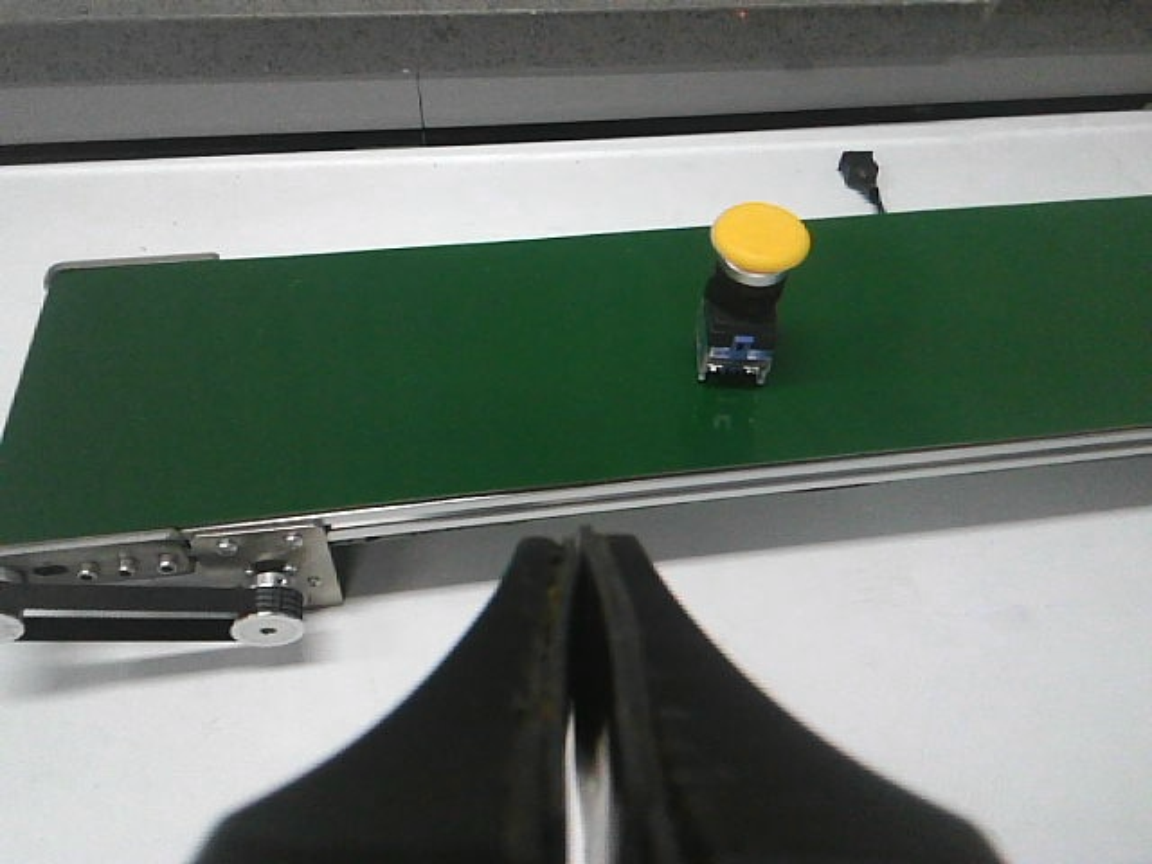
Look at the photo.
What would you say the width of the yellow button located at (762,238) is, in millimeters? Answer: About 37 millimeters.
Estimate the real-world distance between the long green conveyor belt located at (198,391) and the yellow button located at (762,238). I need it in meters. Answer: About 0.241 meters, straight-line.
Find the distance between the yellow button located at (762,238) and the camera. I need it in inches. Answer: Roughly 13.5 inches.
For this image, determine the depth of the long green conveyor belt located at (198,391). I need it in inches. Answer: I'd estimate 14.8 inches.
